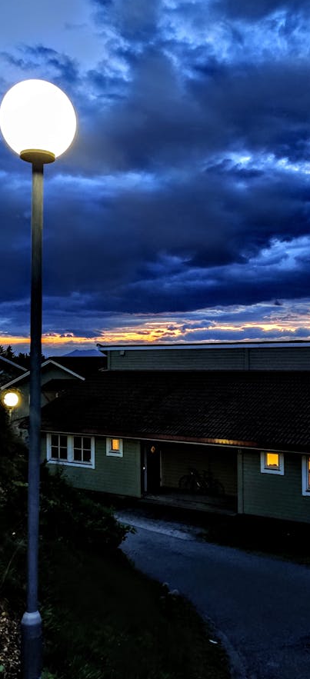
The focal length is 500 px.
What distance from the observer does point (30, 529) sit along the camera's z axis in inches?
142

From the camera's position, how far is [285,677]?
7.17 m

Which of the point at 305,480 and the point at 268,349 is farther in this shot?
the point at 268,349

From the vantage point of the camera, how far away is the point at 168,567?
12124 millimetres

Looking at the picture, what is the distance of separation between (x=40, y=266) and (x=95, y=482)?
18.1 metres

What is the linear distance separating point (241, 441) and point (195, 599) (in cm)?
687

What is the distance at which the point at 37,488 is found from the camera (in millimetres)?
3704

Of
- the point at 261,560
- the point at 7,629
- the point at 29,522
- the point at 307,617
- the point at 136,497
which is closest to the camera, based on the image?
the point at 29,522

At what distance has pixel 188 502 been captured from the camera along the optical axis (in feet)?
61.3

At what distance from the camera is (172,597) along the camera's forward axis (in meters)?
9.60

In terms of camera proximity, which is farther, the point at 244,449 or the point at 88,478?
the point at 88,478

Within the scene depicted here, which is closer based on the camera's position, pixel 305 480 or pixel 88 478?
pixel 305 480

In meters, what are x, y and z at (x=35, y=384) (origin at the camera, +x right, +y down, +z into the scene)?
(-0.89, 0.34, 3.69)

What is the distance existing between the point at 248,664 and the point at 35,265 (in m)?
7.25

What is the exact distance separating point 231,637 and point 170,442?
1001 cm

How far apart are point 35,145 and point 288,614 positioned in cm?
948

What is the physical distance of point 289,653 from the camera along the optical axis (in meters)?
7.90

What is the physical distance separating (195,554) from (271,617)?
4.20m

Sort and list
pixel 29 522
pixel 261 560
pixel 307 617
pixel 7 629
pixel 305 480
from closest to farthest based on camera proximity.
pixel 29 522, pixel 7 629, pixel 307 617, pixel 261 560, pixel 305 480

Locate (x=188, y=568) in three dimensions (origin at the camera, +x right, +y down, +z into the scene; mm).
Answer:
(843, 5722, 12095)

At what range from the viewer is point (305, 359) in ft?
68.1

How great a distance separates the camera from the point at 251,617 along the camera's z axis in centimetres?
929

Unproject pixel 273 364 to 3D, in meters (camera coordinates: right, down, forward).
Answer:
(5.19, 1.10, 21.65)
